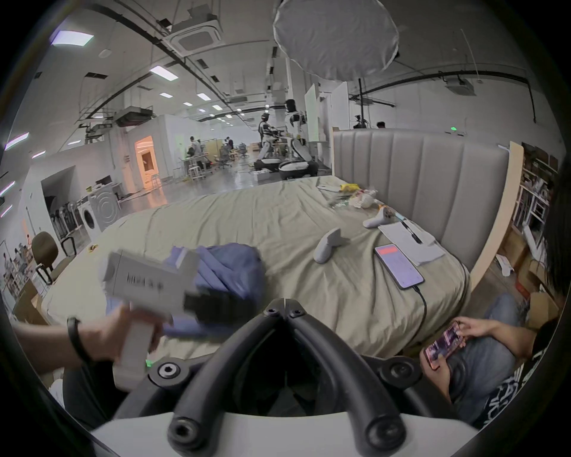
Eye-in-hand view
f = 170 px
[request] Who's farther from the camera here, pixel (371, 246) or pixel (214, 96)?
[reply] pixel (214, 96)
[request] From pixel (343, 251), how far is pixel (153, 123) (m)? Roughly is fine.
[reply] 8.40m
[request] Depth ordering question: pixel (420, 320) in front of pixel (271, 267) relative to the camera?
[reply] yes
